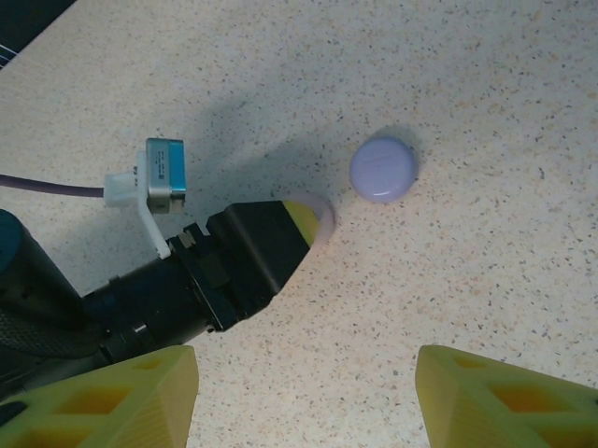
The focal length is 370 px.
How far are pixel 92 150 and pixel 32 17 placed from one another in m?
0.24

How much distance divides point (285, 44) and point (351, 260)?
0.21 metres

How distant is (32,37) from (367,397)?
0.65 m

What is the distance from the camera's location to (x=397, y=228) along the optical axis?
27.5 cm

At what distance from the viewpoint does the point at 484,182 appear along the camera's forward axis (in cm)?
25.3

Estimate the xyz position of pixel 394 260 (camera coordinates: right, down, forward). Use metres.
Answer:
(0.070, 0.025, 0.272)

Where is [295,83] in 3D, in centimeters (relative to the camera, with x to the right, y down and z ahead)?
(-0.4, -13.0, 32.8)

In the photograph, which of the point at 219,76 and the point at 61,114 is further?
the point at 61,114

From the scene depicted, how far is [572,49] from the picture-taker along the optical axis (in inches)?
9.47

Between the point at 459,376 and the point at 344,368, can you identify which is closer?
the point at 459,376

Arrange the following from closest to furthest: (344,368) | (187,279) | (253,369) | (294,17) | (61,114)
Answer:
(187,279)
(344,368)
(253,369)
(294,17)
(61,114)

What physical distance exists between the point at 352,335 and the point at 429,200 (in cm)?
11.7

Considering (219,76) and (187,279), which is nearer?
(187,279)

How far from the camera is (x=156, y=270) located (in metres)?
0.21

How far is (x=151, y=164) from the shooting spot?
0.748 feet

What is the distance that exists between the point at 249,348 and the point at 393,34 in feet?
0.94

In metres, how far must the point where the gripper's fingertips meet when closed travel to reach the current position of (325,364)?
0.21

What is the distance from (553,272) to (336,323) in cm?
15.1

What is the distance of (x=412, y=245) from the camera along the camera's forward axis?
0.27 metres

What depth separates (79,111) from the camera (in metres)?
0.46

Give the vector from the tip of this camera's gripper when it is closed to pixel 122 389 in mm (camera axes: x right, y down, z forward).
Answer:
(-36, -3, -23)

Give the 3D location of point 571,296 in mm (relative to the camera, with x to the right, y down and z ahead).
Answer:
(168, 43, 224)

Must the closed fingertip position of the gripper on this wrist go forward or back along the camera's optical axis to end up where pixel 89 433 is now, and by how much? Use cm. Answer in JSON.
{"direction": "back", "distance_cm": 3.7}

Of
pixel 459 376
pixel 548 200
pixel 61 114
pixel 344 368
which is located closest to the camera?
pixel 459 376

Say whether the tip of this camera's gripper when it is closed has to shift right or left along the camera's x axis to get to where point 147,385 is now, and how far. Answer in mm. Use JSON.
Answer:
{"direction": "left", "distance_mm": 31}

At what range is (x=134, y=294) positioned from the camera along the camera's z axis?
199 mm

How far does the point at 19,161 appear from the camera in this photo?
1.648 feet
